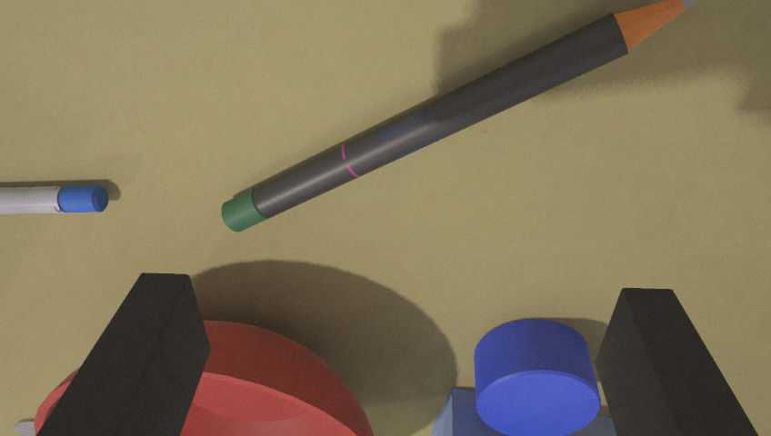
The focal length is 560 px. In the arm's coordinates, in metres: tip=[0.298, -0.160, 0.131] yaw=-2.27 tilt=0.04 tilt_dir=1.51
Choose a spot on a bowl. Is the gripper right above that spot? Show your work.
Bowl: pixel (265, 372)
Going straight down, the gripper lands at: (416, 100)
Offset right in the image ≈ -0.043 m
Offset up in the image ≈ -0.074 m
Image right, in the arm's axes = (cos(yaw), sin(yaw)) = (cos(-2.27), sin(-2.27)) = (-0.644, -0.765)
Image up, in the arm's axes = (-sin(yaw), cos(yaw)) = (0.765, -0.644)
Move = offset right * image right + offset up * image up = -0.043 * (-0.644, -0.765) + (-0.074) * (0.765, -0.644) = (-0.029, 0.081) m
New position = tip + move = (0.298, -0.160) + (-0.029, 0.081) = (0.269, -0.079) m
Distance to move = sqrt((-0.029)^2 + 0.081^2) = 0.086 m
Lined up (within 0.02 m)? 0.086 >= 0.02, so no
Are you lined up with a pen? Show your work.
Pen: pixel (454, 112)
Going straight down, the gripper lands at: (416, 100)
Offset right in the image ≈ 0.010 m
Offset up in the image ≈ 0.002 m
Image right, in the arm's axes = (cos(yaw), sin(yaw)) = (cos(-2.27), sin(-2.27)) = (-0.644, -0.765)
Image up, in the arm's axes = (-sin(yaw), cos(yaw)) = (0.765, -0.644)
Move = offset right * image right + offset up * image up = 0.010 * (-0.644, -0.765) + 0.002 * (0.765, -0.644) = (-0.005, -0.009) m
New position = tip + move = (0.298, -0.160) + (-0.005, -0.009) = (0.293, -0.169) m
Distance to move = sqrt((-0.005)^2 + (-0.009)^2) = 0.010 m
Lined up (within 0.02 m)? 0.010 < 0.02, so yes
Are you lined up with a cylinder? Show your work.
Cylinder: pixel (535, 379)
Going straight down, the gripper lands at: (416, 100)
Offset right in the image ≈ 0.045 m
Offset up in the image ≈ -0.092 m
Image right, in the arm's axes = (cos(yaw), sin(yaw)) = (cos(-2.27), sin(-2.27)) = (-0.644, -0.765)
Image up, in the arm's axes = (-sin(yaw), cos(yaw)) = (0.765, -0.644)
Move = offset right * image right + offset up * image up = 0.045 * (-0.644, -0.765) + (-0.092) * (0.765, -0.644) = (-0.099, 0.025) m
New position = tip + move = (0.298, -0.160) + (-0.099, 0.025) = (0.199, -0.135) m
Distance to move = sqrt((-0.099)^2 + 0.025^2) = 0.102 m
Lined up (within 0.02 m)? 0.102 >= 0.02, so no
